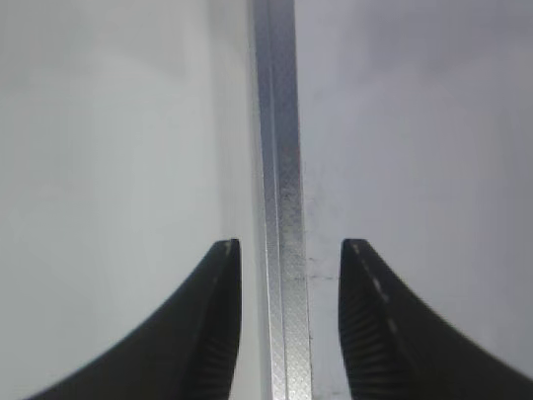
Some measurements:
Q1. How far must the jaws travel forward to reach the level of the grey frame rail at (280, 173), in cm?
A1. 8.2 cm

